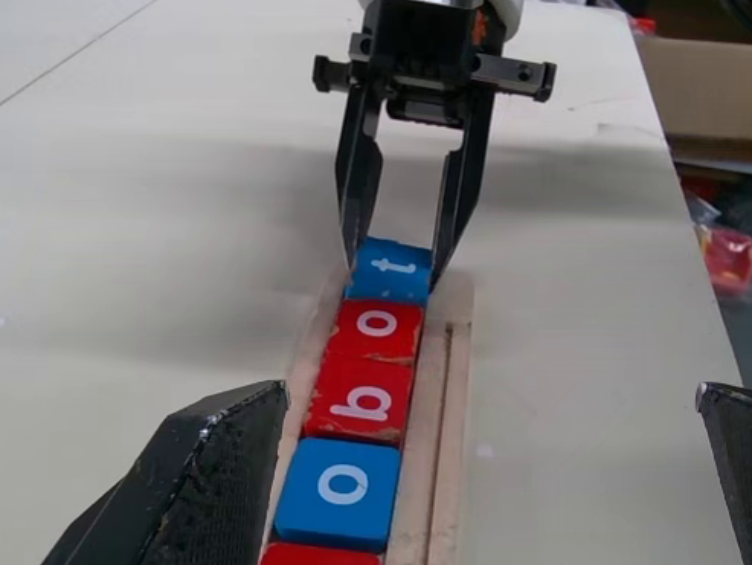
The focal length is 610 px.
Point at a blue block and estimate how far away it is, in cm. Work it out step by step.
Position in the image: (336, 503)
Edges: (284, 487), (394, 501)
Span in pixels = √((394 − 284)² + (501 − 487)²) = 111 px
Actual span ≈ 3.2 cm
Distance from the camera = focal length × actual span / span in pixels = 610 × 3.2 / 111 = 17.6 cm
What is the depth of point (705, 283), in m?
0.278
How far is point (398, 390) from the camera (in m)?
0.202
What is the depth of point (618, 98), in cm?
42.3
